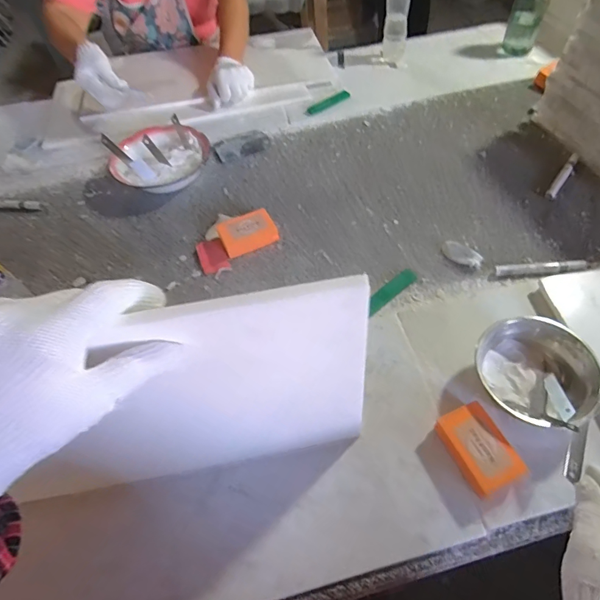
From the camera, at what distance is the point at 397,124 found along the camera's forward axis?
89.2cm

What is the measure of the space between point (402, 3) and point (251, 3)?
118.9 cm

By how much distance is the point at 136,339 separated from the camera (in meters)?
0.252

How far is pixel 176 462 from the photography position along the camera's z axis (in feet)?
1.486

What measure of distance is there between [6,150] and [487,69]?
113.8 centimetres

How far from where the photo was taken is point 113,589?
431mm

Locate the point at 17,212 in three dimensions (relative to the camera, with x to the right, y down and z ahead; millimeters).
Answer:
(-536, -165, 822)

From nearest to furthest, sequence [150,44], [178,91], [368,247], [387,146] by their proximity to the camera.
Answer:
1. [368,247]
2. [387,146]
3. [178,91]
4. [150,44]

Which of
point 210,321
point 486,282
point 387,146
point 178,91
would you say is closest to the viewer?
point 210,321

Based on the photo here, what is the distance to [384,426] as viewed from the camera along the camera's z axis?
48.7 centimetres

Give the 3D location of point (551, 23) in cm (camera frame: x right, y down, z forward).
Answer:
(71.2, -77.8, 110.5)

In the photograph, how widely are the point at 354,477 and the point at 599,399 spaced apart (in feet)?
0.984

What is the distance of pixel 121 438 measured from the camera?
405 mm

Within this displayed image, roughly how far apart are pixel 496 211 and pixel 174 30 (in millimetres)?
950

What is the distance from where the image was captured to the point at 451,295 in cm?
60.2

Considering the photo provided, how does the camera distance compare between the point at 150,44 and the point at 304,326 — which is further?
the point at 150,44

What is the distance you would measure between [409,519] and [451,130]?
0.785 meters

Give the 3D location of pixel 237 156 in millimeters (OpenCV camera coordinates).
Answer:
(-126, -297, 860)

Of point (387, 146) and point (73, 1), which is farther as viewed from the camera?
point (73, 1)

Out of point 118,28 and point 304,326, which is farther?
point 118,28

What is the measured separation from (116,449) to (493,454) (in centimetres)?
40.8

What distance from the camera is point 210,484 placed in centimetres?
47.4

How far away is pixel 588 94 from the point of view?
72.0 centimetres
